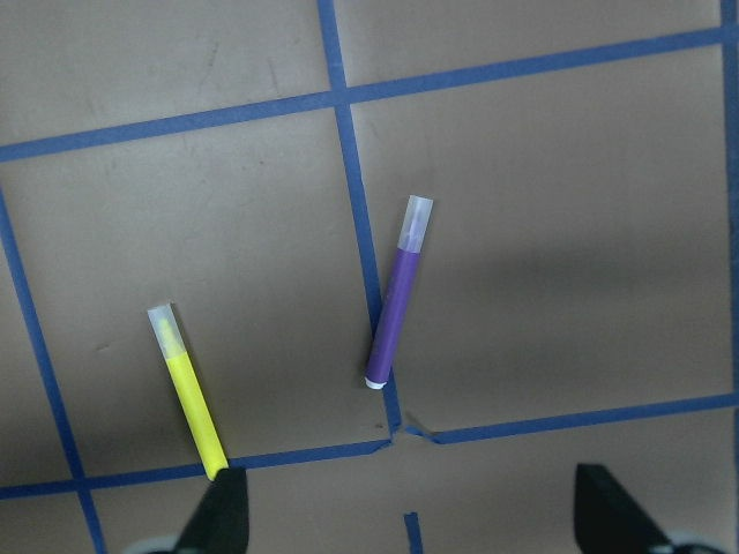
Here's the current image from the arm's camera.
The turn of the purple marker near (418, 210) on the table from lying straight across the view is 76°.
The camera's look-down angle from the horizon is 79°.
